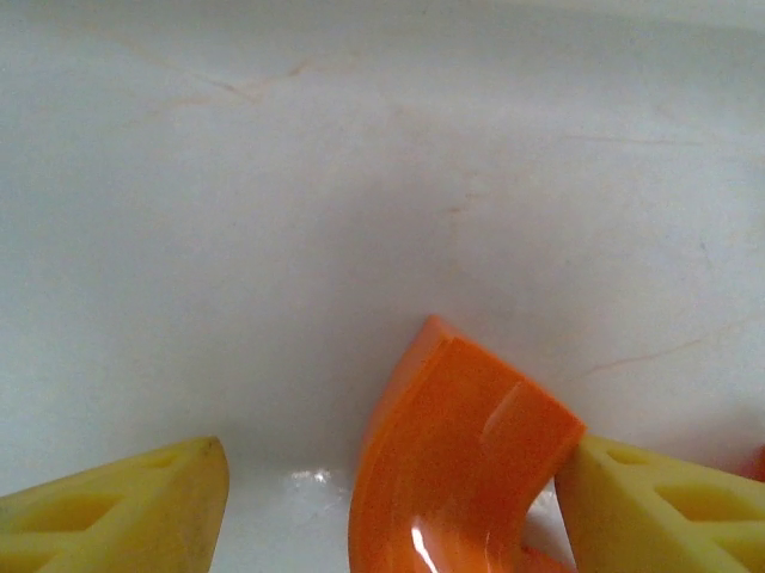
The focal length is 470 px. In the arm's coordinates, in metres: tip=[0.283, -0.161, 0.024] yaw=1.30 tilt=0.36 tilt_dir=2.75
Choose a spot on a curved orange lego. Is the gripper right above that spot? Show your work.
Curved orange lego: pixel (460, 472)
Going straight down, the gripper lands at: (391, 460)
Gap right in the picture ≈ 0.011 m
Gap up in the picture ≈ 0.004 m
Picture right, in the arm's axes = (cos(yaw), sin(yaw)) = (cos(1.30), sin(1.30)) = (0.267, 0.964)
Picture up, in the arm's axes = (-sin(yaw), cos(yaw)) = (-0.964, 0.267)
Move = gap right × picture right + gap up × picture up = 0.011 × (0.267, 0.964) + 0.004 × (-0.964, 0.267) = (-0.001, 0.012) m
Goal = tip + move = (0.283, -0.161) + (-0.001, 0.012) = (0.282, -0.149) m
Length of the move = √((-0.001)² + 0.012²) = 0.012 m
Lined up (within 0.02 m)? 0.012 < 0.02, so yes
